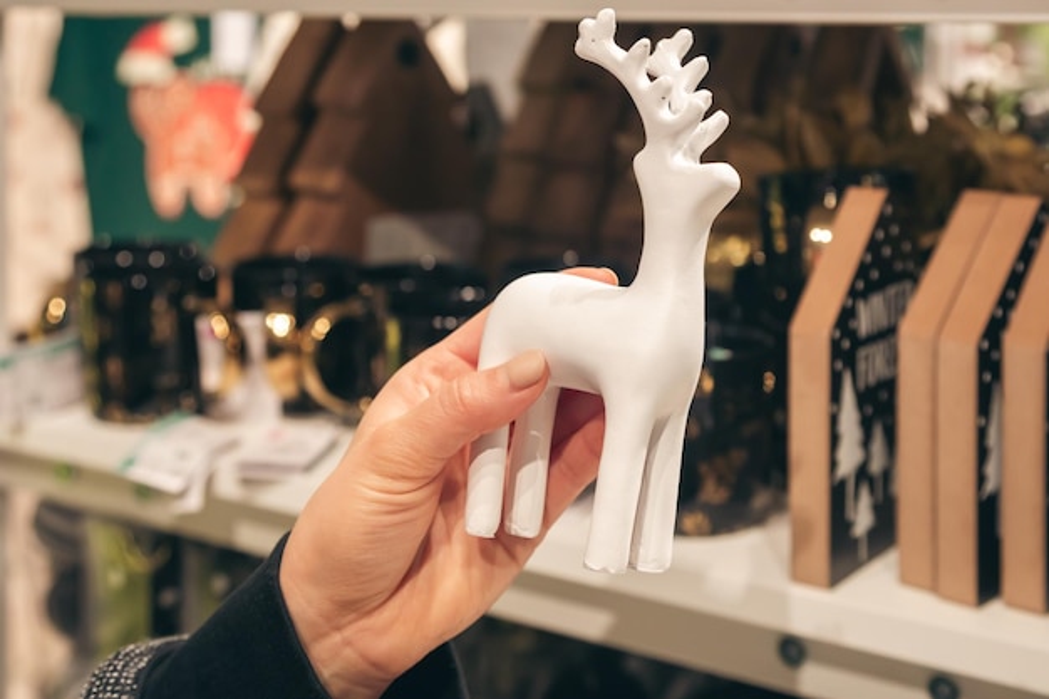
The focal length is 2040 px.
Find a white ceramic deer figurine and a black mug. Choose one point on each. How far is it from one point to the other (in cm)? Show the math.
White ceramic deer figurine: pixel (617, 327), depth ≈ 72.8 cm
Black mug: pixel (141, 327), depth ≈ 111.9 cm
Gap in the image plane ≈ 24.3 cm
Depth gap = 111.9 − 72.8 = 39.1 cm
Straight-line distance = √(gap in the image plane² + depth gap²) = √(24.3² + 39.1²) = 46.0 cm
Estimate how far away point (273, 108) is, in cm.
122.9
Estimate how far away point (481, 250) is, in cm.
123.6
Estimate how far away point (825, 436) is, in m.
0.879
